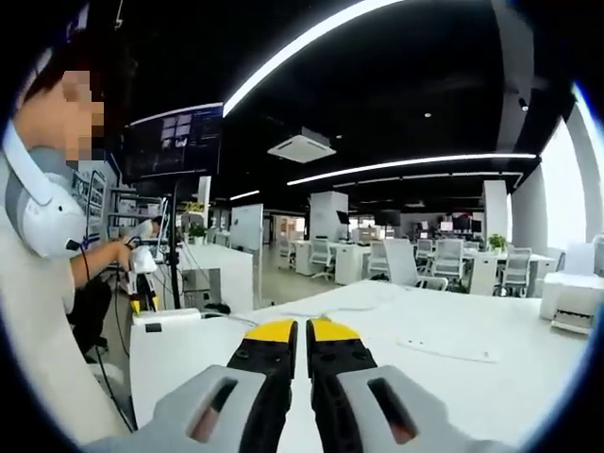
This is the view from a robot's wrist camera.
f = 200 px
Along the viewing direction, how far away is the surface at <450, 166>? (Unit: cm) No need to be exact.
357 centimetres from the camera.
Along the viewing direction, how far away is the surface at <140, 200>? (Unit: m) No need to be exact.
About 3.77 metres.
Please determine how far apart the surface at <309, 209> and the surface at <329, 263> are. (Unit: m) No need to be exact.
About 1.96 metres.
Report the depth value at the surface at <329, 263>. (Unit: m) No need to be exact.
Estimated at 3.93 metres.
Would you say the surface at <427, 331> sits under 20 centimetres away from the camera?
No.
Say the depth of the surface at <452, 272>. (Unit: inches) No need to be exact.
Estimated at 86 inches.
